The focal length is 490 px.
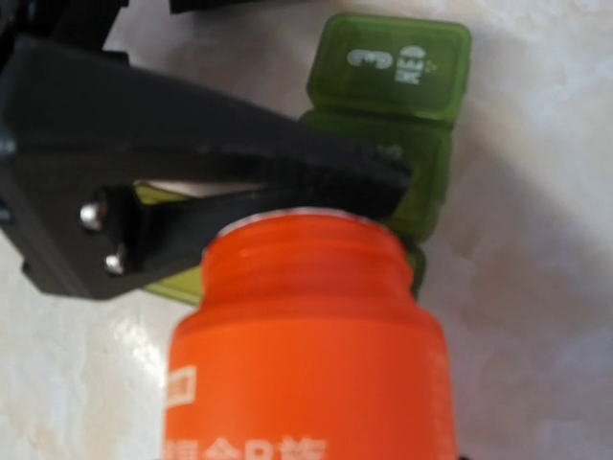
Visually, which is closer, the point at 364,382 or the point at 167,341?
the point at 364,382

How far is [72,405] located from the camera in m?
0.17

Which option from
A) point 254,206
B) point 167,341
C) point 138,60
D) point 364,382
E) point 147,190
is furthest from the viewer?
point 138,60

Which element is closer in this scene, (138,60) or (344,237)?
(344,237)

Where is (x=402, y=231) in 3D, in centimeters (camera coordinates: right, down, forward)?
(2.4, 0.0, 11.4)

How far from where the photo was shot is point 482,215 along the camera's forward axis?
130 millimetres

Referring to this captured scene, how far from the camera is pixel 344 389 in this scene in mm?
63

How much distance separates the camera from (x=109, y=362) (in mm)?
162

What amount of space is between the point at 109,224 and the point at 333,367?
0.06 metres

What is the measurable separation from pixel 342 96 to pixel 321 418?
0.281 ft

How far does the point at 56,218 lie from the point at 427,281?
0.10 metres

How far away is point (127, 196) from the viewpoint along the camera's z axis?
0.10 m

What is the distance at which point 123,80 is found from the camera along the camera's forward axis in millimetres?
75

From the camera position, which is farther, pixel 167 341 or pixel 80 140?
pixel 167 341

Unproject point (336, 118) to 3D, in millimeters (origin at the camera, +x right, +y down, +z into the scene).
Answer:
(9, -29, 123)

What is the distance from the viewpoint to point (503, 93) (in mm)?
134

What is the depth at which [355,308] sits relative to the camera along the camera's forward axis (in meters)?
0.07

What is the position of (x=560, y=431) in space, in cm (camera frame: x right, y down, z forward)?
(6.8, 5.2, 11.3)

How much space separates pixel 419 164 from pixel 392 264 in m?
0.04

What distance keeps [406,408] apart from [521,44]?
0.388ft

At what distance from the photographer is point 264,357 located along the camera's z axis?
66mm

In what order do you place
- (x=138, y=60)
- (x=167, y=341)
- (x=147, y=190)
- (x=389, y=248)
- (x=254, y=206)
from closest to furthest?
(x=389, y=248) < (x=254, y=206) < (x=147, y=190) < (x=167, y=341) < (x=138, y=60)

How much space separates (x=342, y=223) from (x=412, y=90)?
0.05 m
